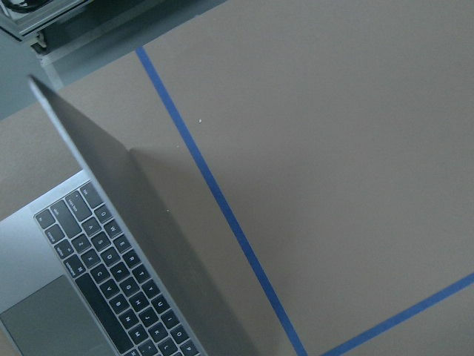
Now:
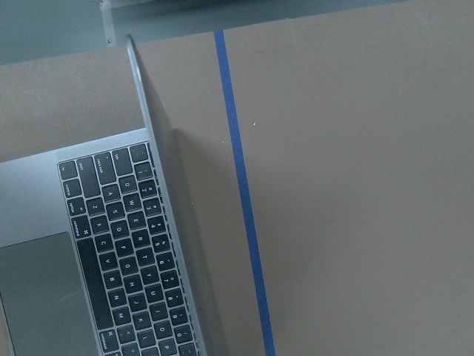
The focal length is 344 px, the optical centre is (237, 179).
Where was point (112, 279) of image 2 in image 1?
[118, 303]
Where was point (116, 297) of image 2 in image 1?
[128, 319]
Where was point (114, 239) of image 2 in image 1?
[108, 267]
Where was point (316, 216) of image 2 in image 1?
[284, 184]
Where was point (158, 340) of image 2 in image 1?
[178, 345]
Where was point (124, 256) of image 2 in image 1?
[122, 280]
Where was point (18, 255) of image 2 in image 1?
[26, 311]
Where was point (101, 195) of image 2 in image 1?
[82, 231]
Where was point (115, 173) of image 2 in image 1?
[89, 207]
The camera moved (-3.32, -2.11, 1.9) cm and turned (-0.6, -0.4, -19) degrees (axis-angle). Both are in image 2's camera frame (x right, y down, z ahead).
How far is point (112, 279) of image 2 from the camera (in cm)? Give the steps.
Same point in image 1: (118, 303)
Lens distortion: small
Corrected for the turn = (118, 303) rotated by (0.6, 0.4, 19) degrees = (88, 254)
Shift in y = 254 - 279 = -25 px
Pixels from centre = 254 - 179 = 75 px
Depth = (focal length · move down - pixels from centre · move ahead) / shift = (344 · (-2.11) - 75 · 1.9) / (-25) = (-725.84 - 142.5) / (-25) = -868.34 / (-25) = 34.7 cm
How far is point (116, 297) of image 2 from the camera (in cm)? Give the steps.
Same point in image 1: (128, 319)
Lens distortion: small
Corrected for the turn = (128, 319) rotated by (0.6, 0.4, 19) degrees = (92, 272)
Shift in y = 272 - 297 = -25 px
Pixels from centre = 272 - 179 = 93 px
Depth = (focal length · move down - pixels from centre · move ahead) / shift = (344 · (-2.11) - 93 · 1.9) / (-25) = (-725.84 - 176.7) / (-25) = -902.54 / (-25) = 36.1 cm
